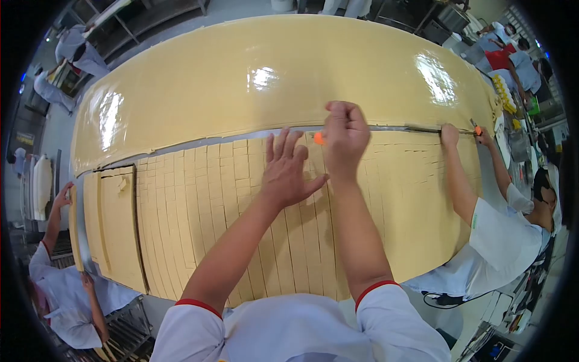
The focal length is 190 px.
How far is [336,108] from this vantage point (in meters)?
0.27

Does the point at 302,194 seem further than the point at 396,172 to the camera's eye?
No

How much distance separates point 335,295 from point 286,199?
32.6cm

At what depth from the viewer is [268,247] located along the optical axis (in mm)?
455

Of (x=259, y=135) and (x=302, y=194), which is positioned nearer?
(x=302, y=194)

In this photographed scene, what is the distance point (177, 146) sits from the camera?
18.98 inches

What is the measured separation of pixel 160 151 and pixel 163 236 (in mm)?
268

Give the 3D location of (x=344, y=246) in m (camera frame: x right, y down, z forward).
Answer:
(0.101, 0.121, 0.328)

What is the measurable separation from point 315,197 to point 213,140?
321mm

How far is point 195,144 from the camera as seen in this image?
0.48 meters

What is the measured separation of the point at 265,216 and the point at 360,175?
0.932 ft

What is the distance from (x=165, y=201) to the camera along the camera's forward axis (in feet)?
1.51

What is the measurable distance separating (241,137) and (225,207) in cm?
19.2

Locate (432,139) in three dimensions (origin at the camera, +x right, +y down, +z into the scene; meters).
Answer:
(0.498, -0.152, 0.504)

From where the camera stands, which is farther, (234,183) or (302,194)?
(234,183)

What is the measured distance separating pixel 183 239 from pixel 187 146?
0.27 metres

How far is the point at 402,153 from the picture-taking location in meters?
0.49

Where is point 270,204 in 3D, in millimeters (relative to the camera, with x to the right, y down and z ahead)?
(-40, 42, 362)

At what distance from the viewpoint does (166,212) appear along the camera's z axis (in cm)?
46.0

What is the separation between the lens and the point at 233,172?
0.47m

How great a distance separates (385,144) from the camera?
496 millimetres
